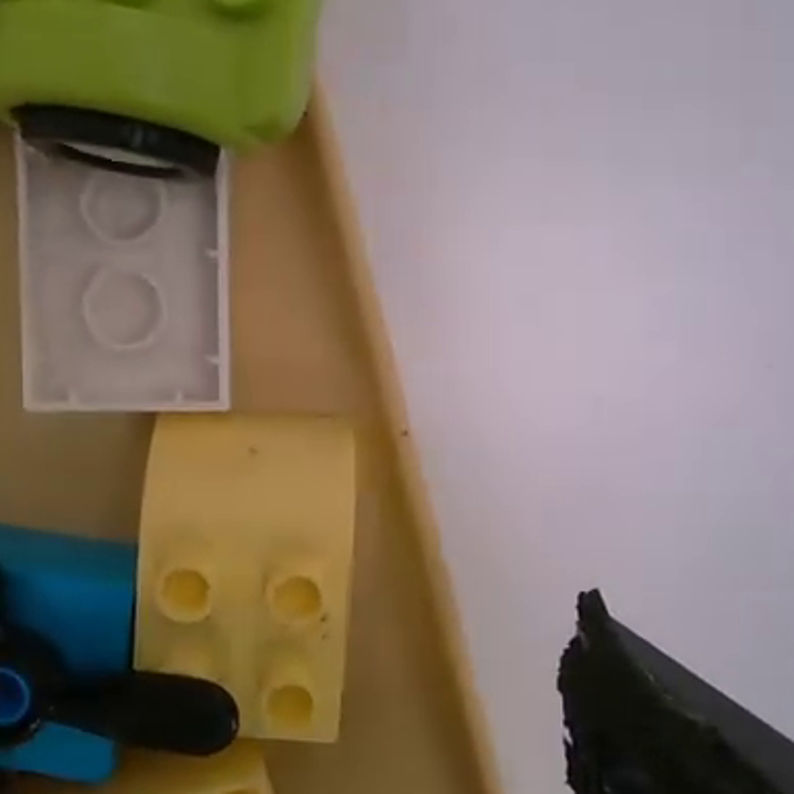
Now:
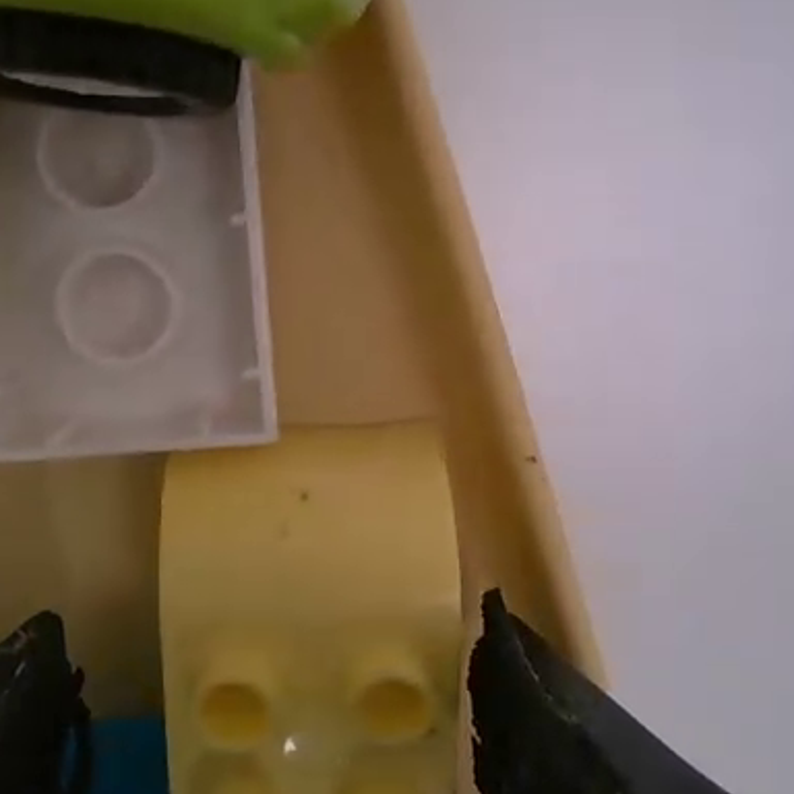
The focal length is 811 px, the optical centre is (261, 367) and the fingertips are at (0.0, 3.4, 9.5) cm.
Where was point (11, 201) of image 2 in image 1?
[60, 232]
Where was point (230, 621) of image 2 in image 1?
[190, 529]
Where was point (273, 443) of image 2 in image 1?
[229, 411]
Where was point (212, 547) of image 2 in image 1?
[184, 479]
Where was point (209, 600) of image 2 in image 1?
[171, 513]
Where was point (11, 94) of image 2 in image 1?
[69, 159]
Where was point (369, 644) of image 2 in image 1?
[286, 554]
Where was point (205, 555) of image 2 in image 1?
[171, 482]
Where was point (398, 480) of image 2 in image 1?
[320, 450]
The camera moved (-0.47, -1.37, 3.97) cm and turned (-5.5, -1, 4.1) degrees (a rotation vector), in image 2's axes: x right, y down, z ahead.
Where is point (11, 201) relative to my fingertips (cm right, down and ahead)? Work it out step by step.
Match in image 1: (60, 232)
Lens distortion: small
Corrected for the turn = (60, 232) rotated by (5.5, 1, -4.1) degrees = (59, 166)
Parallax in x = 59 - 11 = 48 px
Pixels from centre = 59 - 261 = -202 px
Depth = (focal length * move right - pixels from centre * move ahead) / parallax = (811 * (-0.47) - (-202) * 3.97) / 48 = (-381.17 - (-801.94)) / 48 = 420.77 / 48 = 8.8 cm
Right of the camera = (x - centre x) * depth / focal length = (11 - 261) * 8.8 / 811 = -2.7 cm
Down from the camera = (y - centre y) * depth / focal length = (201 - 367) * 8.8 / 811 = -1.8 cm
From the fingertips = (right, down, depth) - fingertips = (-2.7, -1.8, 8.8) - (0.0, 3.4, 9.5) = (-2.7, -5.2, -0.7) cm
If I closed now, would that point be between the fingertips? no
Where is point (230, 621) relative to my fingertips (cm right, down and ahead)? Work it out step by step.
Match in image 1: (190, 529)
Lens distortion: small
Corrected for the turn = (190, 529) rotated by (5.5, 1, -4.1) degrees = (214, 453)
Parallax in y = 453 - 621 = -168 px
Pixels from centre = 453 - 367 = 86 px
Depth = (focal length * move down - pixels from centre * move ahead) / parallax = (811 * (-1.37) - 86 * 3.97) / (-168) = (-1111.07 - 341.42) / (-168) = -1452.49 / (-168) = 8.6 cm
Right of the camera = (x - centre x) * depth / focal length = (230 - 261) * 8.6 / 811 = -0.3 cm
Down from the camera = (y - centre y) * depth / focal length = (621 - 367) * 8.6 / 811 = 2.7 cm
From the fingertips = (right, down, depth) - fingertips = (-0.3, 2.7, 8.6) - (0.0, 3.4, 9.5) = (-0.3, -0.7, -0.9) cm
If I closed now, would that point be between the fingertips? maybe
